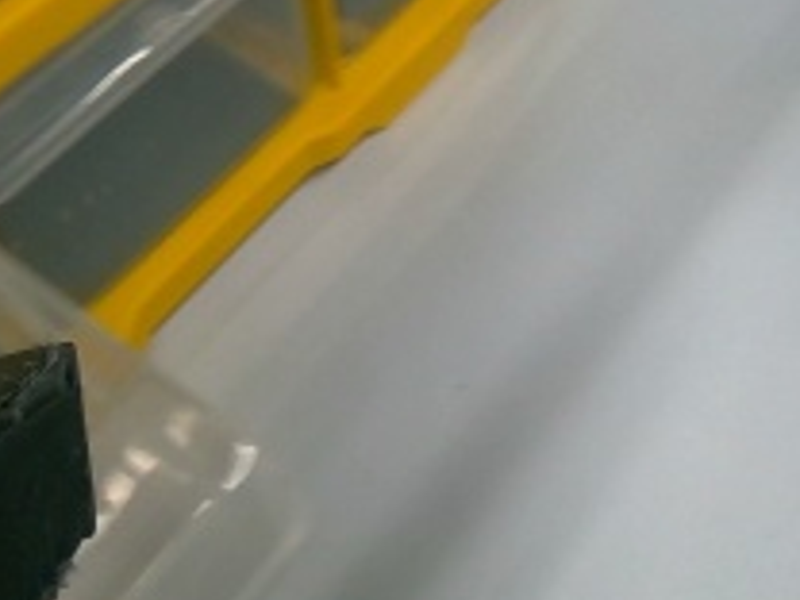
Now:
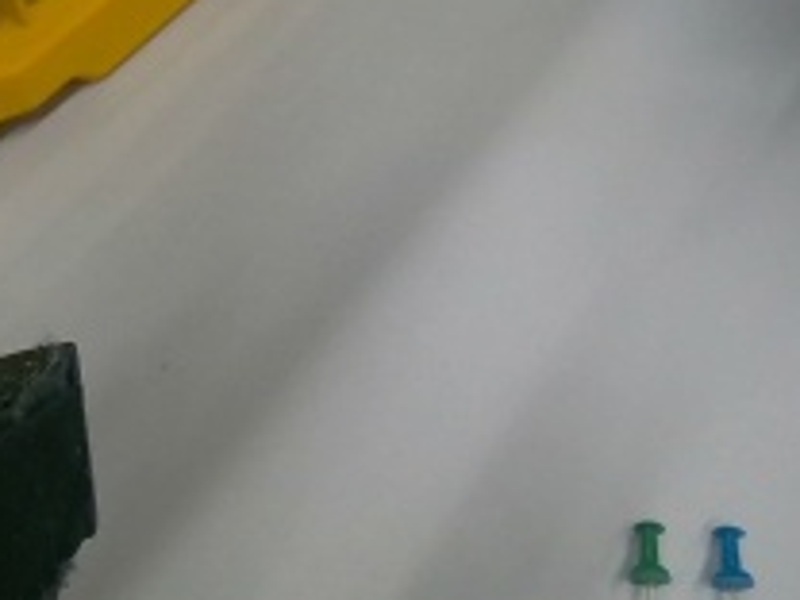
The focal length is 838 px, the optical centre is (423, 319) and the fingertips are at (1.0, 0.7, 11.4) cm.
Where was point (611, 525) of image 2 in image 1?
out of view
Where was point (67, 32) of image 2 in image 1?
[371, 94]
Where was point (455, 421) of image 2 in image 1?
[704, 444]
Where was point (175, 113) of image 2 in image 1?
[448, 161]
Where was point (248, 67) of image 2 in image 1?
[506, 120]
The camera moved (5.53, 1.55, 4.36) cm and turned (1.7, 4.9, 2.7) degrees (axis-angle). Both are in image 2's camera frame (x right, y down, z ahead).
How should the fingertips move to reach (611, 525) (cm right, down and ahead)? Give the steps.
In image 1: out of view, so can't triangulate
Estimated depth ≈ 19.4 cm
Right of the camera = (x - centre x) * depth / focal length = (611 - 423) * 19.4 / 838 = 4.4 cm
Down from the camera = (y - centre y) * depth / focal length = (525 - 319) * 19.4 / 838 = 4.8 cm
Offset = (right, down, depth) - fingertips = (4.4, 4.8, 19.4) - (1.0, 0.7, 11.4) = (3.4, 4.1, 8.0) cm
Between the fingers? no
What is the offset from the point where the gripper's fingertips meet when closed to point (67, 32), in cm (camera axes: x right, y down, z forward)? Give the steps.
In image 1: (371, 94)
Lens distortion: small
With the camera's turn undone = (371, 94) rotated by (-1.7, -4.9, -2.7) degrees = (289, 123)
Shift in x = 289 - 67 = 222 px
Pixels from centre = 289 - 423 = -134 px
Depth = (focal length * move right - pixels from centre * move ahead) / shift = (838 * 5.53 - (-134) * 4.36) / 222 = (4634.14 - (-584.24)) / 222 = 5218.38 / 222 = 23.5 cm
Right of the camera = (x - centre x) * depth / focal length = (67 - 423) * 23.5 / 838 = -10.0 cm
Down from the camera = (y - centre y) * depth / focal length = (32 - 319) * 23.5 / 838 = -8.0 cm
Offset = (right, down, depth) - fingertips = (-10.0, -8.0, 23.5) - (1.0, 0.7, 11.4) = (-11.0, -8.7, 12.1) cm
Between the fingers? no
